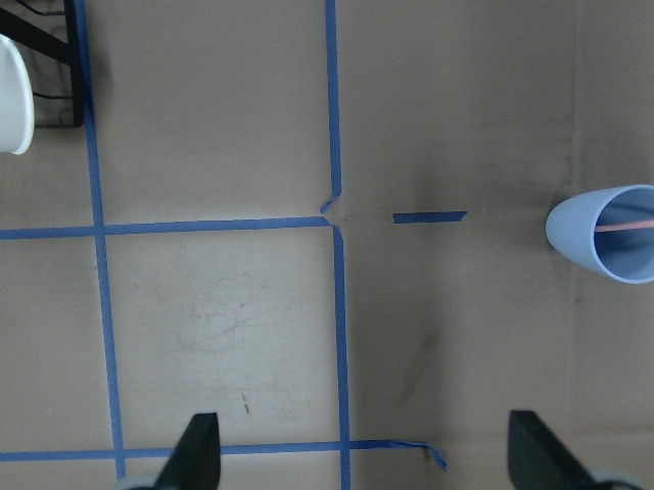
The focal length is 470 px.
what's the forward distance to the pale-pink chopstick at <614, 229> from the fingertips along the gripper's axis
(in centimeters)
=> 29.3 centimeters ahead.
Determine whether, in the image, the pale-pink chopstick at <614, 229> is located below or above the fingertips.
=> In the image, the pale-pink chopstick at <614, 229> is above the fingertips.
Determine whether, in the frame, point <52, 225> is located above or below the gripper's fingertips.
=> Point <52, 225> appears above the gripper's fingertips in the frame.
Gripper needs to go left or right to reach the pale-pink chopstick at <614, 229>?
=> For the pale-pink chopstick at <614, 229>, it's right.
